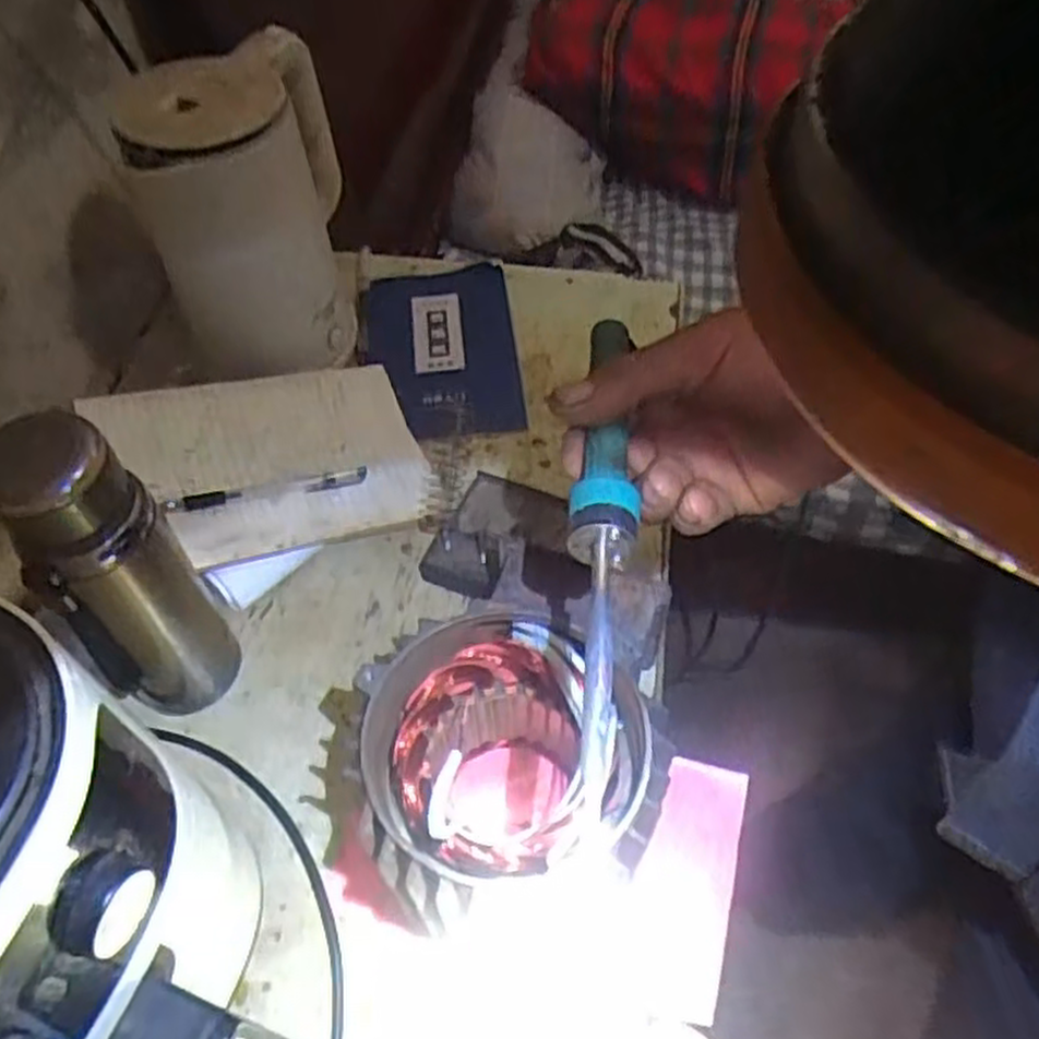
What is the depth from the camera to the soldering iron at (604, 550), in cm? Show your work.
Opposite edges: (604, 320), (604, 778)
True size parallel to the image plane ~ 17.9 cm
Size in the image = 778 - 320 = 458 px
Focal length ~ 870 px
Depth = focal length * true size / size in the image = 870 * 17.9 / 458 = 34.0 cm
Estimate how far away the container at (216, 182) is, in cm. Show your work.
Opposite edges: (207, 55), (290, 373)
True size parallel to the image plane ~ 27.3 cm
Size in the image = sqrt((290 - 207)**2 + (373 - 55)**2) = 329 px
Depth = focal length * true size / size in the image = 870 * 27.3 / 329 = 72.2 cm
